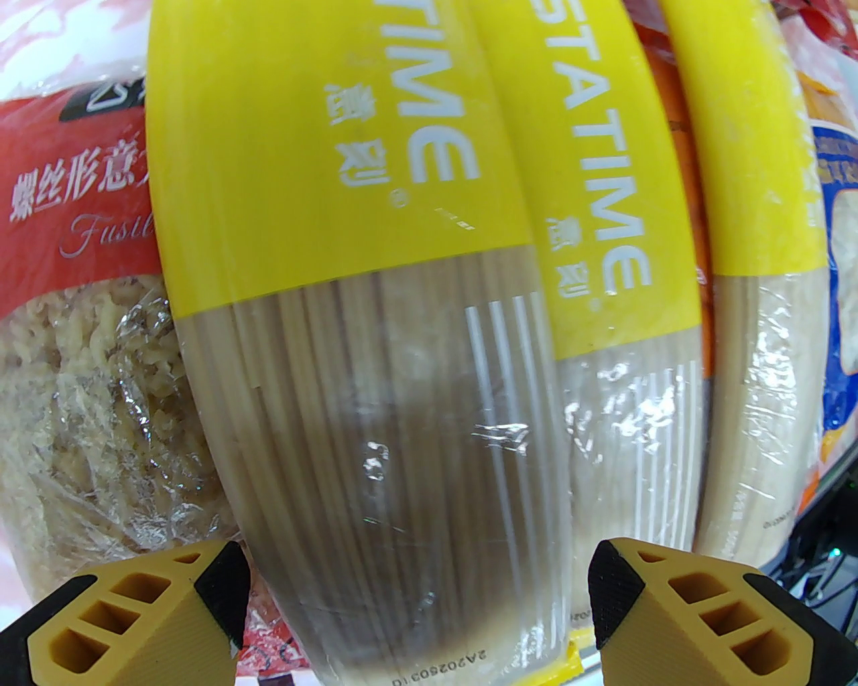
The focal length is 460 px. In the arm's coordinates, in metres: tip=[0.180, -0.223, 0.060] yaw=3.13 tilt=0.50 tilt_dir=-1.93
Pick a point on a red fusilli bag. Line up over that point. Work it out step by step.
Red fusilli bag: pixel (74, 302)
Spot straight below the gripper: (393, 554)
Gap right in the picture ≈ -0.075 m
Gap up in the picture ≈ 0.055 m
Picture right, in the arm's axes = (cos(yaw), sin(yaw)) = (cos(3.13), sin(3.13)) = (-1.000, 0.012)
Picture up, in the arm's axes = (-sin(yaw), cos(yaw)) = (-0.012, -1.000)
Move = gap right × picture right + gap up × picture up = -0.075 × (-1.000, 0.012) + 0.055 × (-0.012, -1.000) = (0.074, -0.056) m
Goal = tip + move = (0.180, -0.223) + (0.074, -0.056) = (0.254, -0.279) m
Distance to move = √(0.074² + (-0.056)²) = 0.093 m
Lined up before the move (within 0.02 m)? 0.093 ≥ 0.02, so no
